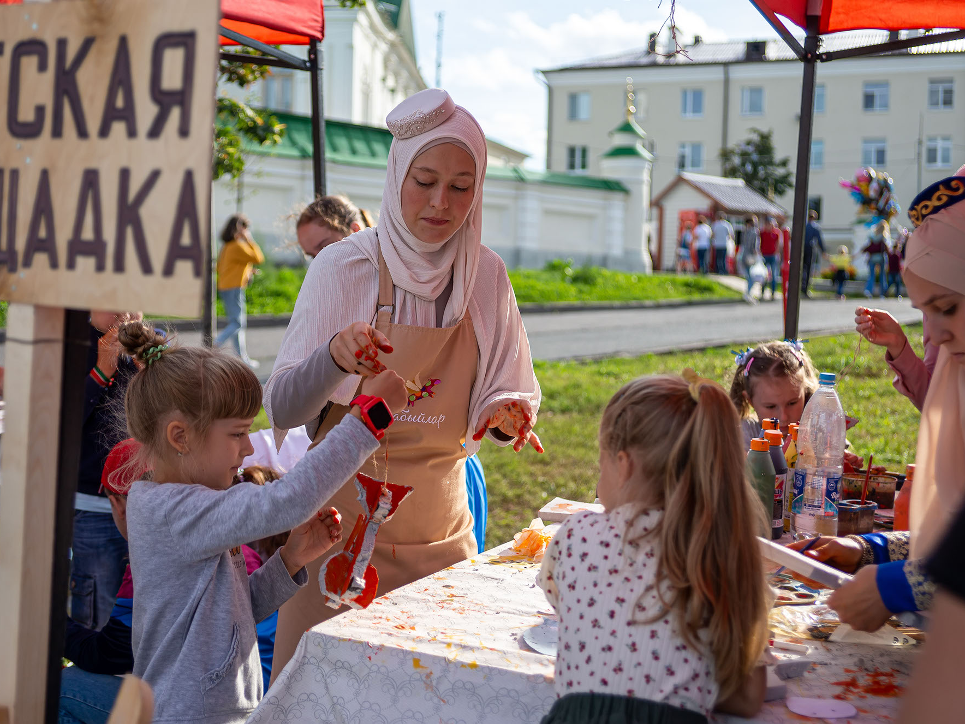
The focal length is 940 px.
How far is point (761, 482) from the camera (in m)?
2.443
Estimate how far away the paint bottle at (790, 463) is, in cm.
269.5
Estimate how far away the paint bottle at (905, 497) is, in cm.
243.0
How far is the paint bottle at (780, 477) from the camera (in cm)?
260.2
